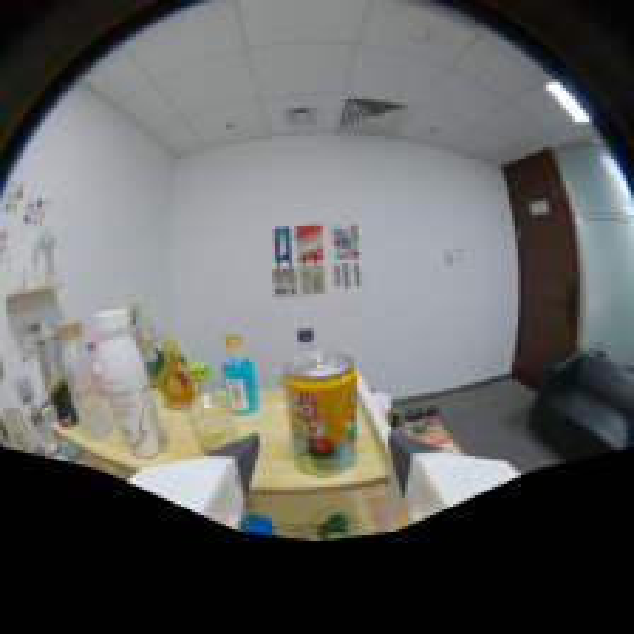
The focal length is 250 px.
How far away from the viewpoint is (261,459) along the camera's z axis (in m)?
0.198

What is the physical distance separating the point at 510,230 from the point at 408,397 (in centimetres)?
220.5

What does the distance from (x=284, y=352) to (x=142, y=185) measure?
71.88 inches

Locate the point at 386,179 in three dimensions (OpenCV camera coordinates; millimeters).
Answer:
(609, -1226, 1871)

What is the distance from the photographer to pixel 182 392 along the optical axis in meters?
0.281

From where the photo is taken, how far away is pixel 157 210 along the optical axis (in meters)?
1.572

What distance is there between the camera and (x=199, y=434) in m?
0.170

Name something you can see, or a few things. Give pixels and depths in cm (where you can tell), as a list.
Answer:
- short clear glass jar (213, 420)
- bench (290, 474): 17.9 cm
- yellow cap (233, 341): 27.6 cm
- small amber bottle (174, 377): 27.8 cm
- orange-and-yellow juice can (321, 411): 16.0 cm
- tall white bottle (125, 380): 16.5 cm

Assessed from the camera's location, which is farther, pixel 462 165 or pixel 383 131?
pixel 462 165

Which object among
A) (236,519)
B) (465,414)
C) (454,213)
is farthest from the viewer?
(454,213)

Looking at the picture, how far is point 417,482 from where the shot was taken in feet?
0.254

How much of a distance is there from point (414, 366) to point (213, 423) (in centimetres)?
223.6

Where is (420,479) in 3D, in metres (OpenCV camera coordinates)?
(0.040, 0.063, 0.075)

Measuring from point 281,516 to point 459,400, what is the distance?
238.7 cm

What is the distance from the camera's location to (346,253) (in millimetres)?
1955

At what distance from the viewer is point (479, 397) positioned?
203.3cm

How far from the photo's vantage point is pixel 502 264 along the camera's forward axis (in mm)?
2054

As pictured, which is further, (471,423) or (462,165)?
(462,165)
